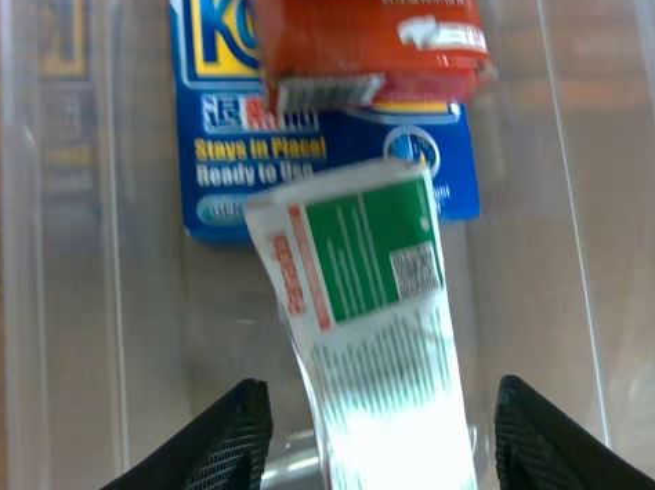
With respect to the gripper tips, the lateral displacement of the container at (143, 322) is 8.1cm to the left.
Projected onto the approach axis, the distance from the fingertips to the container comes to 6.1cm.
